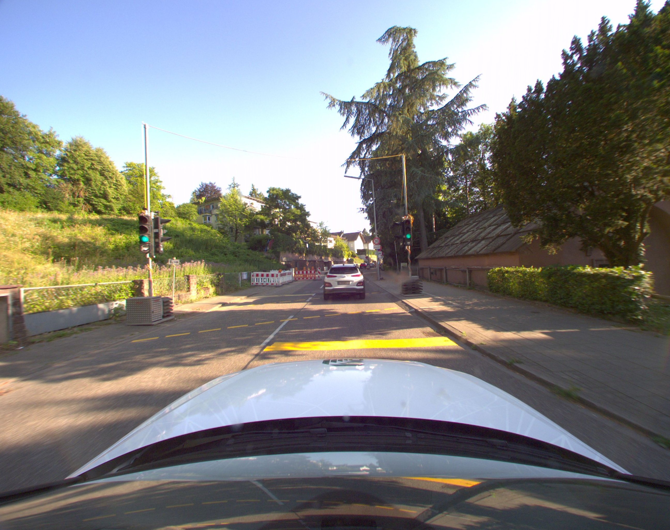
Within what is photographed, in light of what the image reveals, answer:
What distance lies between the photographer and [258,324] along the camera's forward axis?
689 cm

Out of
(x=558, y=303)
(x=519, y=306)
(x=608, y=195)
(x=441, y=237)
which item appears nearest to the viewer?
(x=608, y=195)

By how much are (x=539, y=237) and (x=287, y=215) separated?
36774 millimetres

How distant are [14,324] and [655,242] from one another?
2135 centimetres

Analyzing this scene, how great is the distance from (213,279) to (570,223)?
15.6m

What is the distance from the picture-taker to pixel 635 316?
504 cm

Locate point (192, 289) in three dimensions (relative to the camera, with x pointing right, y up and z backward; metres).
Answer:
(-7.08, -1.22, -12.08)

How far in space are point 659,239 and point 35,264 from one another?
31.0 m

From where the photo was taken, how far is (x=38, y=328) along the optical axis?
20.6 ft

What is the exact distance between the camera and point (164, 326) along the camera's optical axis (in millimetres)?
7352

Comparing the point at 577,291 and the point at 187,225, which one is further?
the point at 187,225

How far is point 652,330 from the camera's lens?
15.3ft

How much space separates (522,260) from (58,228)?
3355cm

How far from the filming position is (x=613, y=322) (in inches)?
207

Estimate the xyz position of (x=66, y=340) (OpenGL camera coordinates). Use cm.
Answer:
(-655, -183, -600)

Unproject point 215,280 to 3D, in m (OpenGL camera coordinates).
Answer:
(-7.13, -0.96, -14.45)

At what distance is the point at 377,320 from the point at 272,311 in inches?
153

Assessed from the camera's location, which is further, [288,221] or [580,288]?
[288,221]

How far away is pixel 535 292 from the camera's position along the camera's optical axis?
7.60 metres

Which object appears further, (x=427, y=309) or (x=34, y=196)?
(x=34, y=196)

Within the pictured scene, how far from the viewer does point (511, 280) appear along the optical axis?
849 centimetres

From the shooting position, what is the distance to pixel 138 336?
253 inches

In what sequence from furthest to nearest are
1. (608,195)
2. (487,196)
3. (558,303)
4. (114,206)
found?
(114,206) → (487,196) → (558,303) → (608,195)
